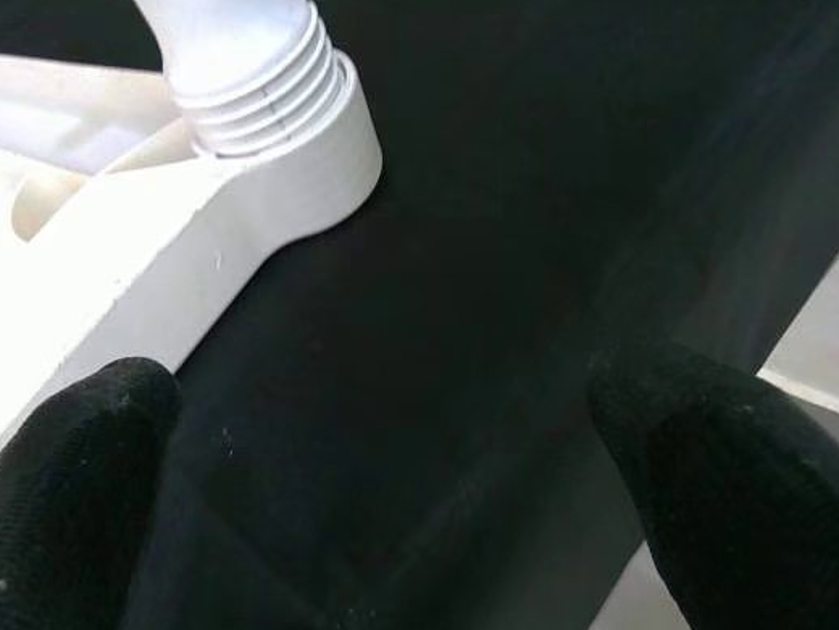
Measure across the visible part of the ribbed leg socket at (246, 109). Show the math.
Actual size ≈ 5.2 cm
Opposite edges: (195, 144), (333, 51)
Size in pixels = √((333 − 195)² + (144 − 51)²) = 166 px
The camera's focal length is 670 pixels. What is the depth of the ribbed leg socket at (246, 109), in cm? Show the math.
Depth = focal length × actual size ÷ size in pixels = 670 × 5.2 ÷ 166 = 21.0 cm
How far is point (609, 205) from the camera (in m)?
0.216
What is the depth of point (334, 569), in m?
0.176
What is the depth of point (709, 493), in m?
0.072
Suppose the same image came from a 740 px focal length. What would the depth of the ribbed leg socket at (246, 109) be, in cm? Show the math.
Depth = focal length × actual size ÷ size in pixels = 740 × 5.2 ÷ 166 = 23.2 cm
